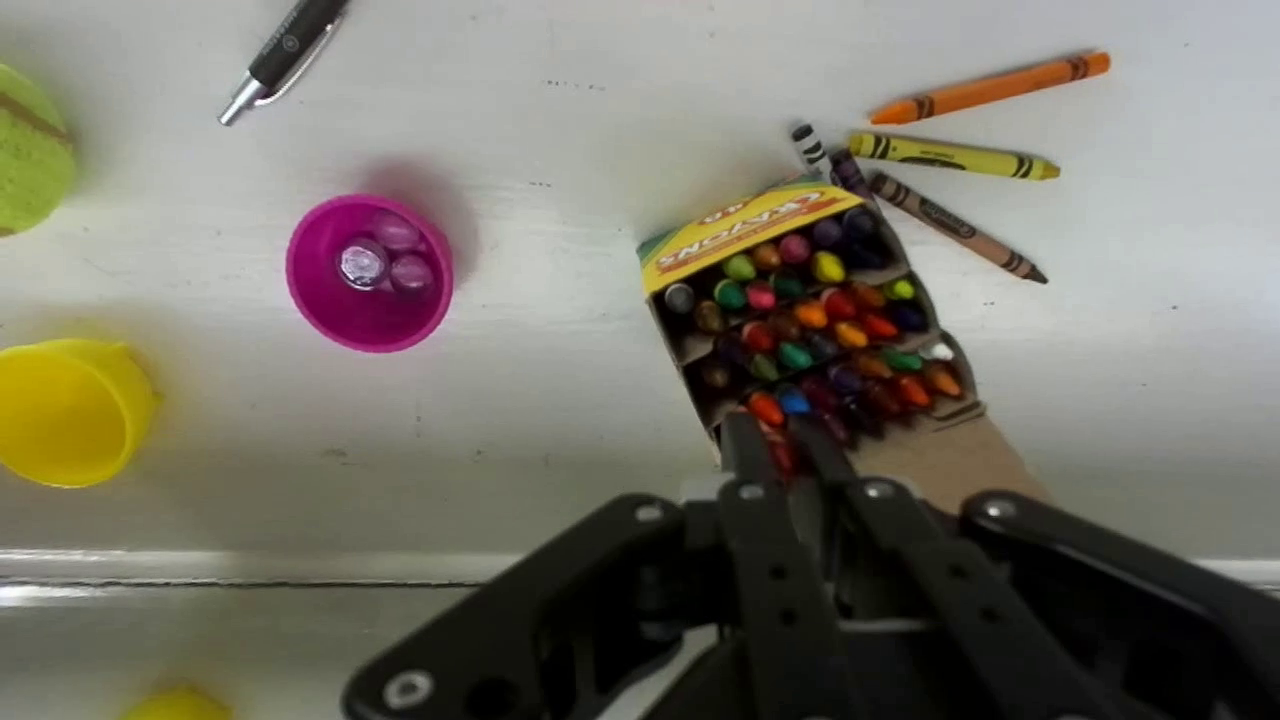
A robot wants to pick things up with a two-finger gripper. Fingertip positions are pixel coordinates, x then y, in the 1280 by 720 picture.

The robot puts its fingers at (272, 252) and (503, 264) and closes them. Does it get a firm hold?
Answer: Yes

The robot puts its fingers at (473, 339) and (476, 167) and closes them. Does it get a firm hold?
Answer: No

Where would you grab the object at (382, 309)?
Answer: [[307, 178], [464, 330]]

